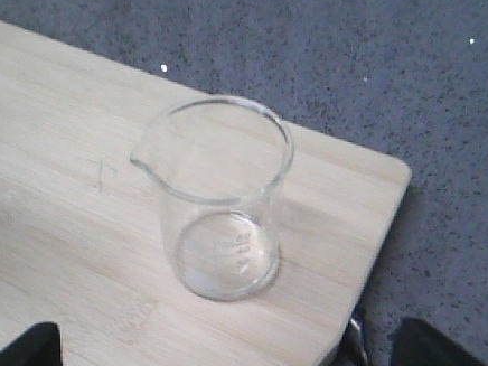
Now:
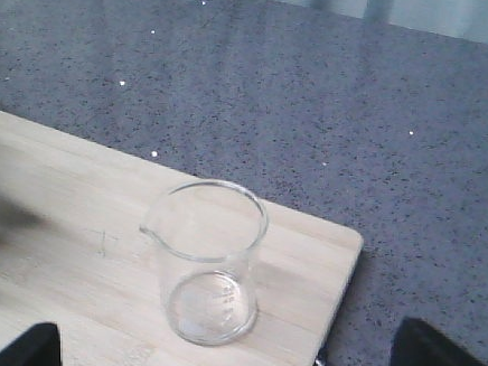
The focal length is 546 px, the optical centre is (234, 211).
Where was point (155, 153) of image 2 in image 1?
[164, 67]
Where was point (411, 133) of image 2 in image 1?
[471, 41]
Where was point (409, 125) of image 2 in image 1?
[469, 32]
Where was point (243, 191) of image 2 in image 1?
[262, 111]
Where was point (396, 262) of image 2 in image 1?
[450, 199]
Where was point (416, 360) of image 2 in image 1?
on the gripper
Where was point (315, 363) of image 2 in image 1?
[349, 323]
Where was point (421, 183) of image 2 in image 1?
[482, 101]
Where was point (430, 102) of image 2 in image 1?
out of view
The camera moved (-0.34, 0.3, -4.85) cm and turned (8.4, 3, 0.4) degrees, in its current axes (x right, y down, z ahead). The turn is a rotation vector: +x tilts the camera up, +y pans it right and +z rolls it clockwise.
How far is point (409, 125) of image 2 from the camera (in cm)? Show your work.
Match in image 1: (469, 32)
Lens distortion: small
Without the rotation = (469, 32) rotated by (-8.4, -3, -0.4) degrees = (427, 118)
Disparity in x = 427 − 409 = 18 px
Pixels from centre = 427 − 234 = 193 px
Depth = (focal length × move right − pixels from centre × move ahead) / disparity = (546 × (-0.34) − 193 × (-4.85)) / 18 = (-185.64 − (-936.05)) / 18 = 750.41 / 18 = 41.7 cm
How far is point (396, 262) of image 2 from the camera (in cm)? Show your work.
Match in image 1: (450, 199)
Lens distortion: small
Without the rotation = (450, 199) rotated by (-8.4, -3, -0.4) degrees = (419, 277)
Disparity in x = 419 − 396 = 23 px
Pixels from centre = 419 − 234 = 185 px
Depth = (focal length × move right − pixels from centre × move ahead) / disparity = (546 × (-0.34) − 185 × (-4.85)) / 23 = (-185.64 − (-897.25)) / 23 = 711.61 / 23 = 30.9 cm
